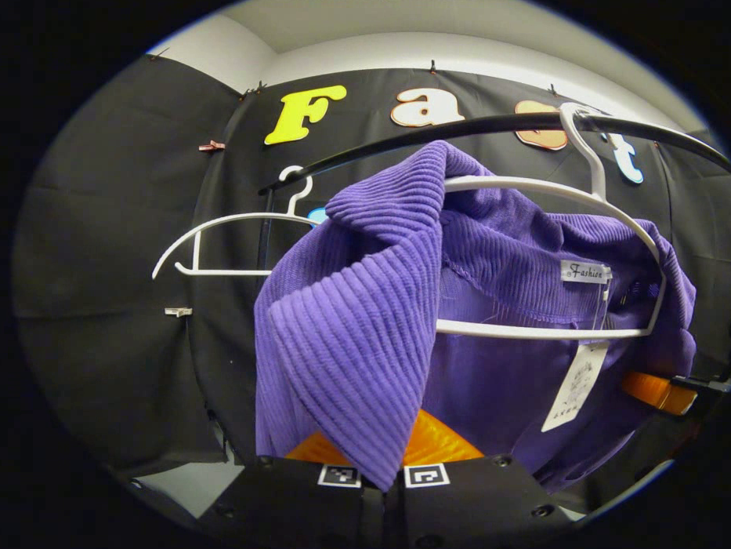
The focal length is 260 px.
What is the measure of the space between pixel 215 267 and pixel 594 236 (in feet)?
3.20

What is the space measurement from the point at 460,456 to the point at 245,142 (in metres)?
1.11

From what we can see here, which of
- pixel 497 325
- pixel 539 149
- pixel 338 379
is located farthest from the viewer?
pixel 539 149

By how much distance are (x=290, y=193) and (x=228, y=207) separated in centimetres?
26.8

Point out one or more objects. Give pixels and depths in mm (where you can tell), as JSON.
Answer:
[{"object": "purple ribbed knit cardigan", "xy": [352, 324], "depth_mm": 64}, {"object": "white plastic hanger", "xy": [549, 187]}]

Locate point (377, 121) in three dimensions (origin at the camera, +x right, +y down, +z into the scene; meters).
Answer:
(0.027, -0.557, 0.663)

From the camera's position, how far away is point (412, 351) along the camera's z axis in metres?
0.07

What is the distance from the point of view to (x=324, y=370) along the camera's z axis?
0.06m

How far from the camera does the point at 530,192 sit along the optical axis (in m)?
0.54

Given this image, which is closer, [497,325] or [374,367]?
[374,367]

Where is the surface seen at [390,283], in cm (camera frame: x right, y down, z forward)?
(0.7, 0.3, 6.9)

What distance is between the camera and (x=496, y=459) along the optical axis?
0.06 m

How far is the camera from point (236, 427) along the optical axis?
2.539ft

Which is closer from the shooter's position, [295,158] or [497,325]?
[497,325]

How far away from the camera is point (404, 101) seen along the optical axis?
2.122ft

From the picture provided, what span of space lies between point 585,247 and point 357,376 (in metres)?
0.17

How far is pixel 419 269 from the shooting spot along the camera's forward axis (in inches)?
2.91

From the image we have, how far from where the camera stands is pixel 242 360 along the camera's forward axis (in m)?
0.77
